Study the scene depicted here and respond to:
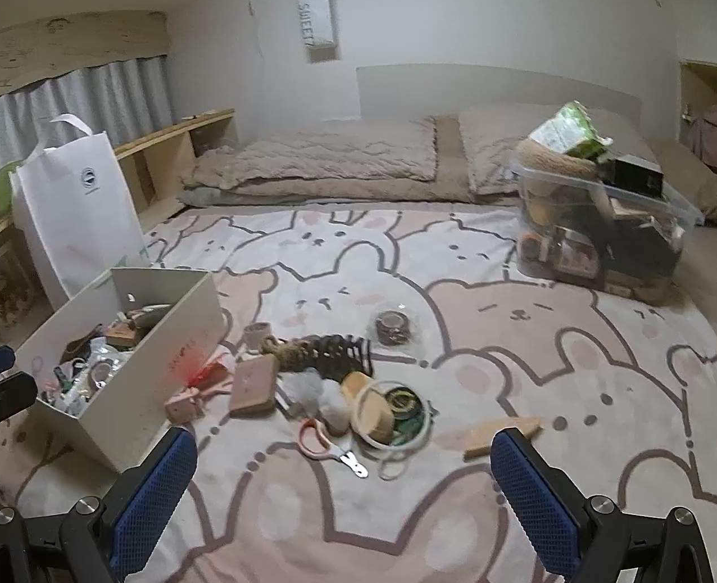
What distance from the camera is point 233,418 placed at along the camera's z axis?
1.294 ft

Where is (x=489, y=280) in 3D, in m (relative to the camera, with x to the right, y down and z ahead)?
(0.236, -0.023, 0.598)

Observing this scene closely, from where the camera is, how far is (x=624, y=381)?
0.36 m

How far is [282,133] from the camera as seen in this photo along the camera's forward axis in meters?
1.11

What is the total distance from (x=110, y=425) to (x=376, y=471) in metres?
0.30

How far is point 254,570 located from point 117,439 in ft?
0.72

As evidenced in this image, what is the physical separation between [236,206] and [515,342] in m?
0.96

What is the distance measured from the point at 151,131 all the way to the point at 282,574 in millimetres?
1633

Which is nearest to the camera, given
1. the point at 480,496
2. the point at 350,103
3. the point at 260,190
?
the point at 480,496

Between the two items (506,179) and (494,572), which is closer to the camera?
(494,572)

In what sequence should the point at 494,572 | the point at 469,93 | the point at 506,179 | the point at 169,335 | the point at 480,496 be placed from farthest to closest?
the point at 469,93
the point at 506,179
the point at 169,335
the point at 480,496
the point at 494,572

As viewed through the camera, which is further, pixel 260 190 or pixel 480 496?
pixel 260 190

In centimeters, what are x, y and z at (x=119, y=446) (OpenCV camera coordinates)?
(-28.0, 17.3, 30.5)

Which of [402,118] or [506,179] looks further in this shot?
[402,118]

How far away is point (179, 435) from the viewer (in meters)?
0.09

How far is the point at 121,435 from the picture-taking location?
309 mm

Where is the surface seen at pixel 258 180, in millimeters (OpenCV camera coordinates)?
(-308, -354, 1024)

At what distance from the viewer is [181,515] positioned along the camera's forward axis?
0.888 ft

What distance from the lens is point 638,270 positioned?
0.48 m

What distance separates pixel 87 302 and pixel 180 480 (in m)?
0.60

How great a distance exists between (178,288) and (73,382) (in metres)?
0.24

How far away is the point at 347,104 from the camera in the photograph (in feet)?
4.13

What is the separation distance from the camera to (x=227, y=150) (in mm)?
1218
